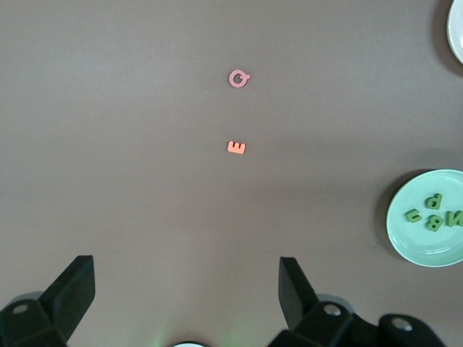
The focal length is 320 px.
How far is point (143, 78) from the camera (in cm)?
60.9
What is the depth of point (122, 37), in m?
0.60
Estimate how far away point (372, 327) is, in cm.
10.4
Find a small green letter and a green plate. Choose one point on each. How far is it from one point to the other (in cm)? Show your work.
Small green letter: at (433, 203), depth ~ 61.4 cm
Green plate: at (424, 239), depth ~ 63.3 cm
Offset across the image ~ 7.7 cm
Depth offset = 63.3 - 61.4 = 1.9 cm
Total distance = sqrt(offset across the image**2 + depth offset**2) = sqrt(7.7**2 + 1.9**2) = 7.9 cm
